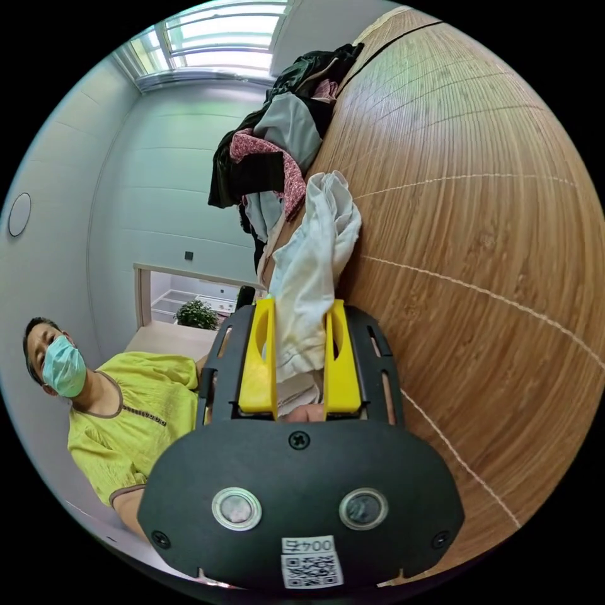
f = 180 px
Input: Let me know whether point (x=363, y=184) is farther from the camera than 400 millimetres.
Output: no
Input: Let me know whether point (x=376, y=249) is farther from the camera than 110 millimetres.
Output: yes
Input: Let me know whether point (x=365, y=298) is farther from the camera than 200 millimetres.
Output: no
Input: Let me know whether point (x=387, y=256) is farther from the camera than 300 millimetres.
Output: no
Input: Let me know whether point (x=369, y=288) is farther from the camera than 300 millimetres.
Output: no
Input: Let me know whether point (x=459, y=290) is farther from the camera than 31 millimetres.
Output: yes
